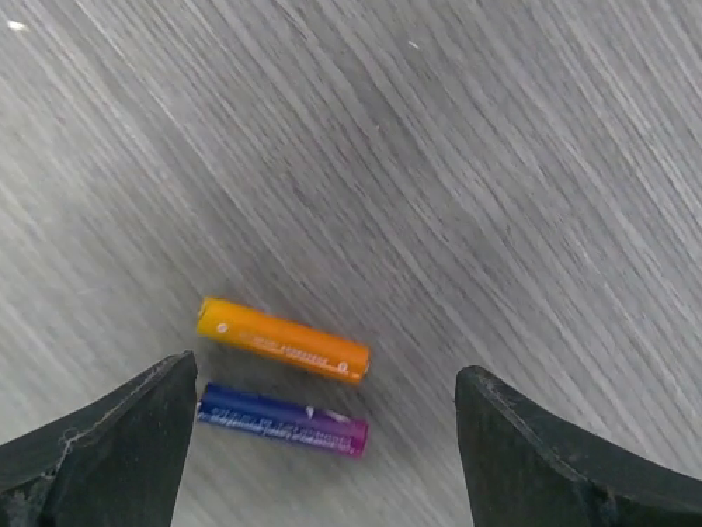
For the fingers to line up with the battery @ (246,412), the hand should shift 1.9 cm to the left.
